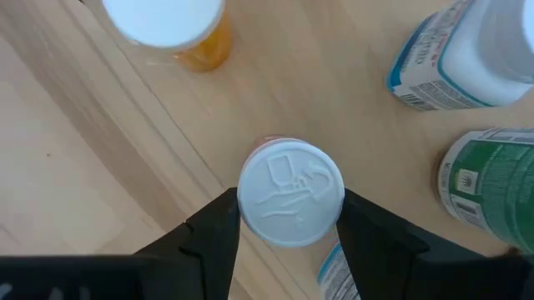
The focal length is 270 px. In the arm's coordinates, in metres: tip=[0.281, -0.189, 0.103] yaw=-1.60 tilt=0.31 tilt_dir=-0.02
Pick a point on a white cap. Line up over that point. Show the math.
White cap: pixel (290, 204)
Going straight down, the gripper lands at: (290, 197)
Gap right in the picture ≈ -0.002 m
Gap up in the picture ≈ 0.001 m
Picture right, in the arm's axes = (cos(yaw), sin(yaw)) = (cos(-1.60), sin(-1.60)) = (-0.029, -1.000)
Picture up, in the arm's axes = (-sin(yaw), cos(yaw)) = (1.000, -0.029)
Move = gap right × picture right + gap up × picture up = -0.002 × (-0.029, -1.000) + 0.001 × (1.000, -0.029) = (0.001, 0.002) m
Goal = tip + move = (0.281, -0.189) + (0.001, 0.002) = (0.282, -0.187) m
Length of the move = √(0.001² + 0.002²) = 0.002 m
Lined up already (within 0.02 m)? 0.002 < 0.02, so yes
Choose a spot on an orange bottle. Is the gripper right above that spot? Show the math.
Orange bottle: pixel (176, 30)
Going straight down, the gripper lands at: (290, 197)
Gap right in the picture ≈ -0.044 m
Gap up in the picture ≈ 0.064 m
Picture right, in the arm's axes = (cos(yaw), sin(yaw)) = (cos(-1.60), sin(-1.60)) = (-0.029, -1.000)
Picture up, in the arm's axes = (-sin(yaw), cos(yaw)) = (1.000, -0.029)
Move = gap right × picture right + gap up × picture up = -0.044 × (-0.029, -1.000) + 0.064 × (1.000, -0.029) = (0.065, 0.042) m
Goal = tip + move = (0.281, -0.189) + (0.065, 0.042) = (0.346, -0.147) m
Length of the move = √(0.065² + 0.042²) = 0.077 m
Lined up (within 0.02 m)? 0.077 ≥ 0.02, so no
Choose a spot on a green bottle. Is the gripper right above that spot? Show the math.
Green bottle: pixel (492, 187)
Going straight down, the gripper lands at: (290, 197)
Gap right in the picture ≈ 0.099 m
Gap up in the picture ≈ 0.001 m
Picture right, in the arm's axes = (cos(yaw), sin(yaw)) = (cos(-1.60), sin(-1.60)) = (-0.029, -1.000)
Picture up, in the arm's axes = (-sin(yaw), cos(yaw)) = (1.000, -0.029)
Move = gap right × picture right + gap up × picture up = 0.099 × (-0.029, -1.000) + 0.001 × (1.000, -0.029) = (-0.002, -0.099) m
Goal = tip + move = (0.281, -0.189) + (-0.002, -0.099) = (0.279, -0.288) m
Length of the move = √((-0.002)² + (-0.099)²) = 0.099 m
Lined up (within 0.02 m)? 0.099 ≥ 0.02, so no
